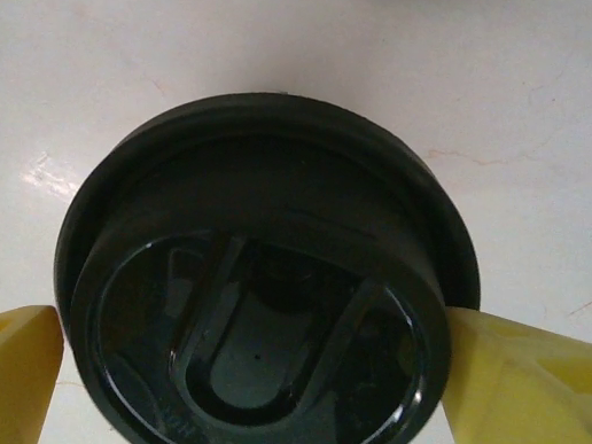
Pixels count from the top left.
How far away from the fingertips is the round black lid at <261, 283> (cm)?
About 2.2 centimetres.

